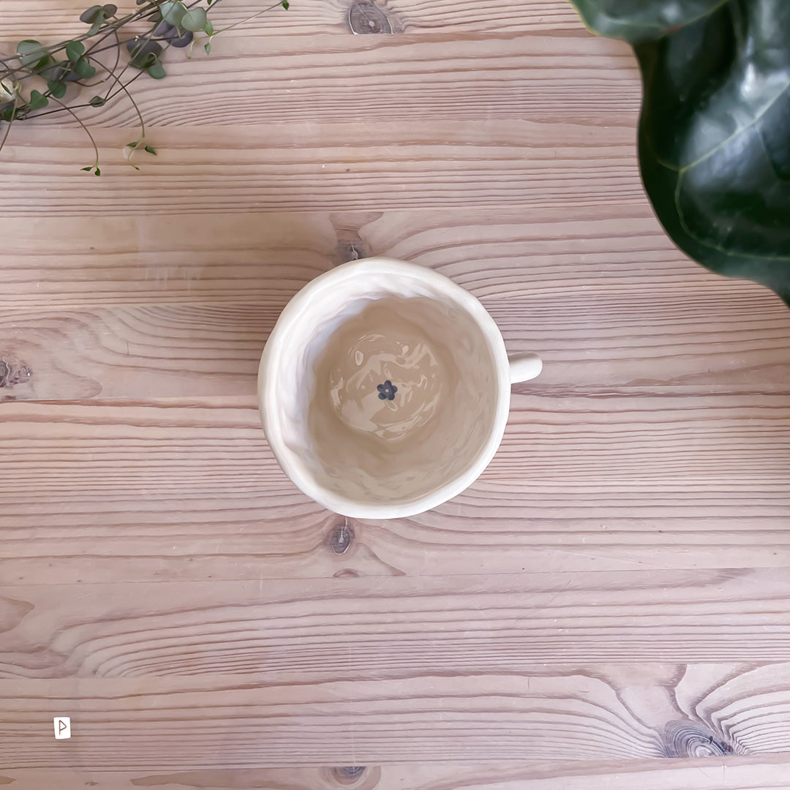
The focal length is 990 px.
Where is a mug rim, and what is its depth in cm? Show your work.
Position in the image: (274, 396)
Opposite edges: (333, 510), (423, 266)
Size in the image = √((423 − 333)² + (510 − 266)²) = 260 px
Physical size ≈ 8.9 cm
Distance = focal length × physical size ÷ size in the image = 990 × 8.9 ÷ 260 = 33.9 cm
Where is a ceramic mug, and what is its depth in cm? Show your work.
Position in the image: (386, 388)
Opposite edges: (279, 464), (491, 317)
Size in the image = √((491 − 279)² + (464 − 317)²) = 258 px
Physical size ≈ 9.5 cm
Distance = focal length × physical size ÷ size in the image = 990 × 9.5 ÷ 258 = 36.5 cm
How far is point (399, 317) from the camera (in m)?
0.387
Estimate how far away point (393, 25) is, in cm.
39.4
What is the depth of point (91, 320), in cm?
39.5
